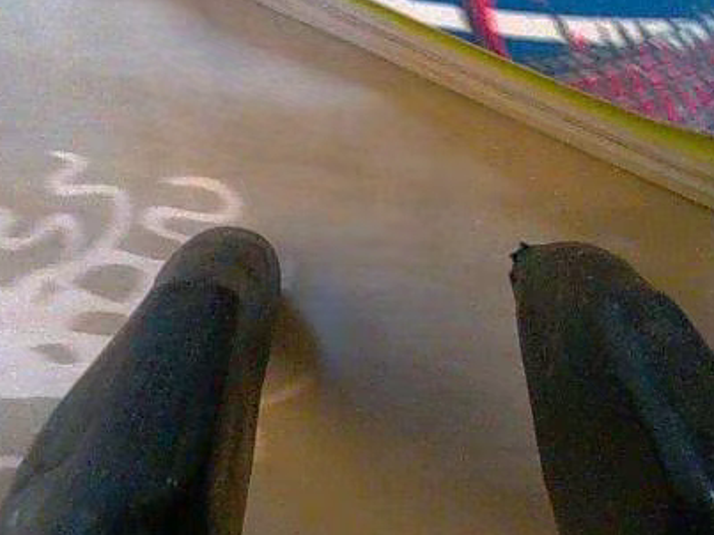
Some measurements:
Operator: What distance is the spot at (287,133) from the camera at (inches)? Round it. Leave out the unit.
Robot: 4
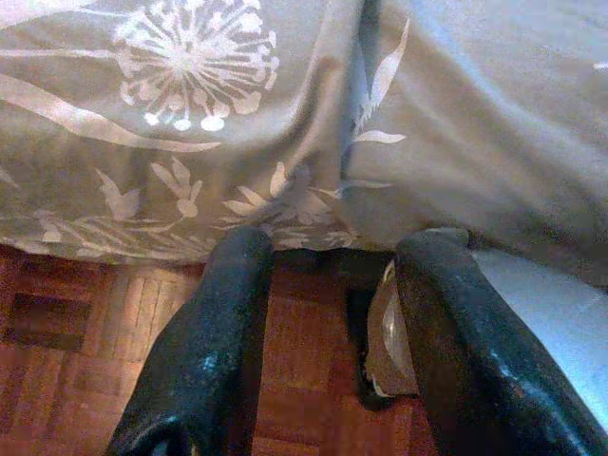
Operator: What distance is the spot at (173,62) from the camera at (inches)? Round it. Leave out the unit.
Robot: 6
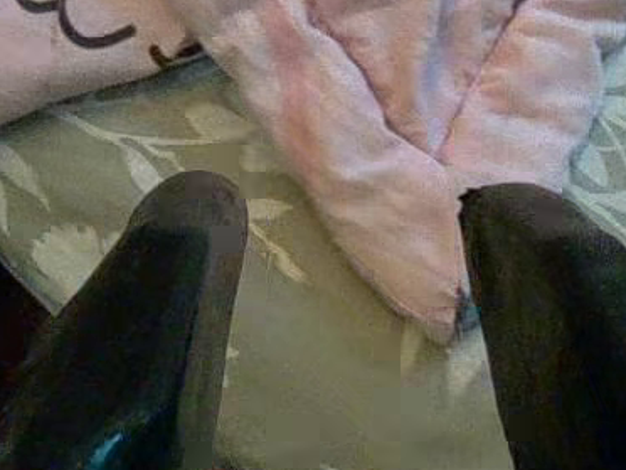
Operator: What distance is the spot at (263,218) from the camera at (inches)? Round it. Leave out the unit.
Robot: 9
